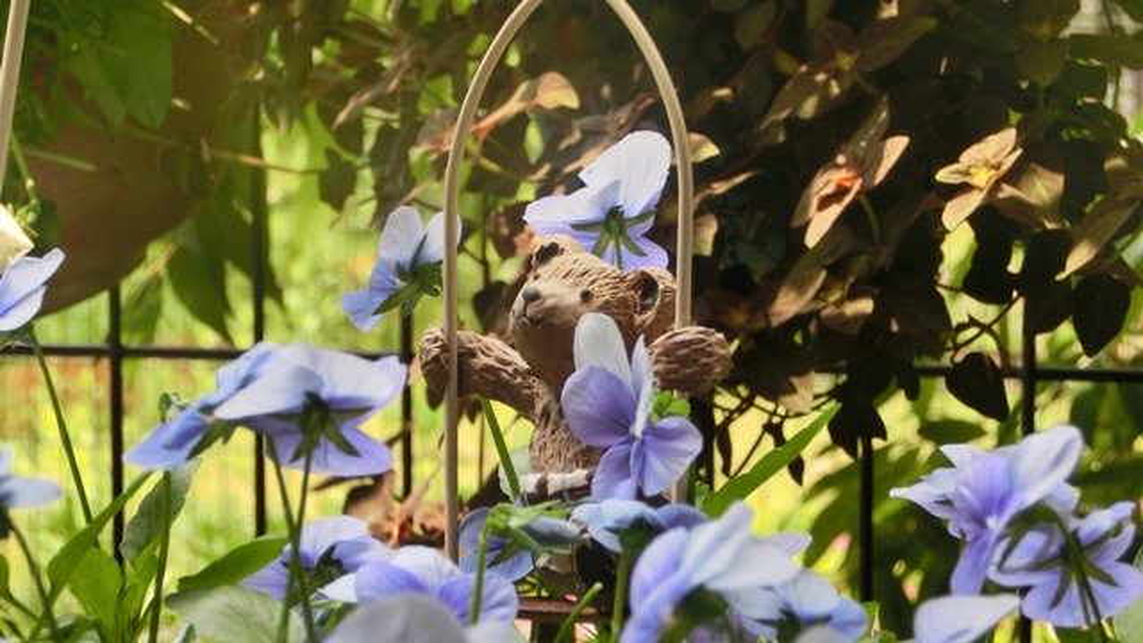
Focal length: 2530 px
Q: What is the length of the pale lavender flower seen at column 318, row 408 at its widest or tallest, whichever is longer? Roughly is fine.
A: 42 mm
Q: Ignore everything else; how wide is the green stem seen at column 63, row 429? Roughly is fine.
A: 2 mm
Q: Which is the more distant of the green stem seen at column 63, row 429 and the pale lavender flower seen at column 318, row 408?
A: the green stem
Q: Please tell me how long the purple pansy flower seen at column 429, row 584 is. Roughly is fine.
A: 48 mm
